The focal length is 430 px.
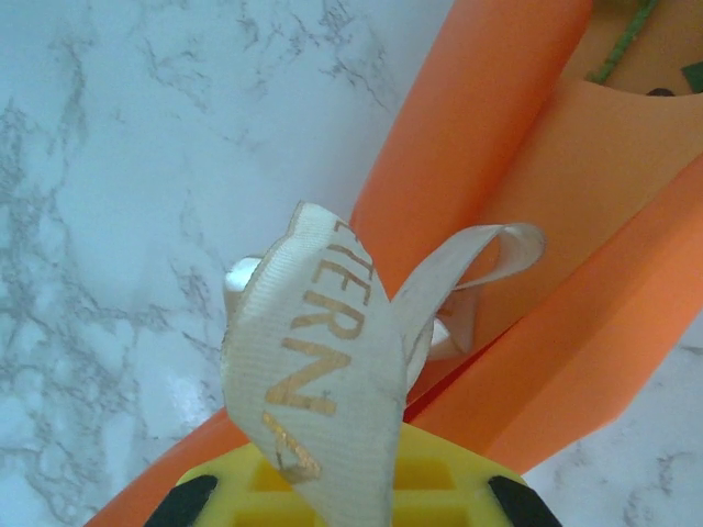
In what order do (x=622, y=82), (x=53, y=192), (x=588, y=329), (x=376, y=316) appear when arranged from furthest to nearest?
1. (x=53, y=192)
2. (x=622, y=82)
3. (x=588, y=329)
4. (x=376, y=316)

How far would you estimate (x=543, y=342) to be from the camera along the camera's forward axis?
0.357 feet

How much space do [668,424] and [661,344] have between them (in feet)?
0.309

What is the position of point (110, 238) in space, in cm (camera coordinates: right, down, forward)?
(-14.4, -1.7, 25.7)

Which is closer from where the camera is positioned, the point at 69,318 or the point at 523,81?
the point at 523,81

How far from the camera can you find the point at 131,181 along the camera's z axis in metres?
0.264

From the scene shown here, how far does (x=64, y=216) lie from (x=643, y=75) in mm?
333

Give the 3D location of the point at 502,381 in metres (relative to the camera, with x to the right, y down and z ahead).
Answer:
(0.040, 0.030, 0.113)

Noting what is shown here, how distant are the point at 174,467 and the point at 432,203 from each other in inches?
4.97

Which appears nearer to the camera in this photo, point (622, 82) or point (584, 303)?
point (584, 303)

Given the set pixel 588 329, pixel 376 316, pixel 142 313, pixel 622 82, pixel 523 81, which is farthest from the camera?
pixel 142 313

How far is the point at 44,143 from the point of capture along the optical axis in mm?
289

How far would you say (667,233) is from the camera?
0.324ft

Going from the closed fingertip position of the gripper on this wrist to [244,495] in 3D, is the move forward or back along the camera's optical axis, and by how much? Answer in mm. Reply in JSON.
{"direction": "back", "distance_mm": 33}

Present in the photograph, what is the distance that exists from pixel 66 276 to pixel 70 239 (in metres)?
0.023

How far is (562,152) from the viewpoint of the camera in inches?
6.37

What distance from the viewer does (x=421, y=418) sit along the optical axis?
0.399 feet

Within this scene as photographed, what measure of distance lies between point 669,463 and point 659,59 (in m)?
0.184

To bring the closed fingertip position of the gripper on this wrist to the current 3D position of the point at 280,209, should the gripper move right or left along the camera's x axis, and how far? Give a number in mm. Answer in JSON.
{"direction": "left", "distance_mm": 39}

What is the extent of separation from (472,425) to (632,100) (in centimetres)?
13.6

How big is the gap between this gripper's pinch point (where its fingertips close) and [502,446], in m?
0.045

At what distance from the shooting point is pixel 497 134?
0.159 meters

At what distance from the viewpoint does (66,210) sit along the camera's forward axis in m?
0.270

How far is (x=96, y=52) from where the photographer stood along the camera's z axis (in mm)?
300

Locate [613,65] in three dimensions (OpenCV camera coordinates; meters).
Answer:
(0.128, -0.099, 0.210)

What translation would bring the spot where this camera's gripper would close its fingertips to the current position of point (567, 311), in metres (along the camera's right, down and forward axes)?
(0.053, -0.025, 0.014)

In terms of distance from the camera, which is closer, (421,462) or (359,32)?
(421,462)
